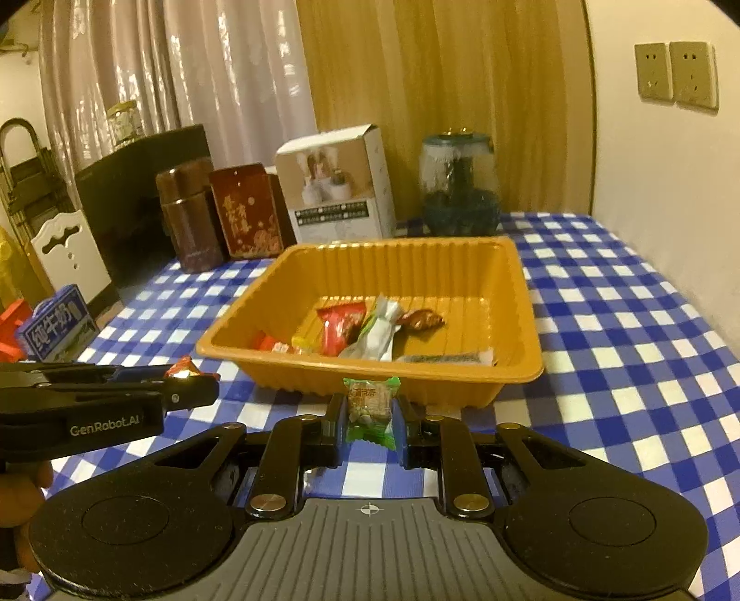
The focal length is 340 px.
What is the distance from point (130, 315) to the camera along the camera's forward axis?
47.9cm

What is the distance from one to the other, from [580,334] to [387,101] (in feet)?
1.519

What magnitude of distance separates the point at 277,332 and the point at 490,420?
0.775 feet

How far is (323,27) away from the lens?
418 mm

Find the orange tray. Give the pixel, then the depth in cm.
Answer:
[463, 375], 21.0 cm

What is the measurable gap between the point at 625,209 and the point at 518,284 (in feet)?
1.228

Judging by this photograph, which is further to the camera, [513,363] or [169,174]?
[169,174]

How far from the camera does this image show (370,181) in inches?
17.40

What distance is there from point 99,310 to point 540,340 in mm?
1640

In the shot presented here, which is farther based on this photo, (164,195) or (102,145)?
(102,145)

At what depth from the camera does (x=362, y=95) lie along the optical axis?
0.491 metres

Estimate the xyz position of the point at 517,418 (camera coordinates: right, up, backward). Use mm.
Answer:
(116, -77, -246)

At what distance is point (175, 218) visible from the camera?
51.5 cm

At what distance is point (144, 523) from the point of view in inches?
1.70

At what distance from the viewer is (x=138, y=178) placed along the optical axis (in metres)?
0.667

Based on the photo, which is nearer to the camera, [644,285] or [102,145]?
[644,285]

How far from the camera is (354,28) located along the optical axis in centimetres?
41.9

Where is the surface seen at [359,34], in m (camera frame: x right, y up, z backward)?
(-0.016, 0.468, -0.425)
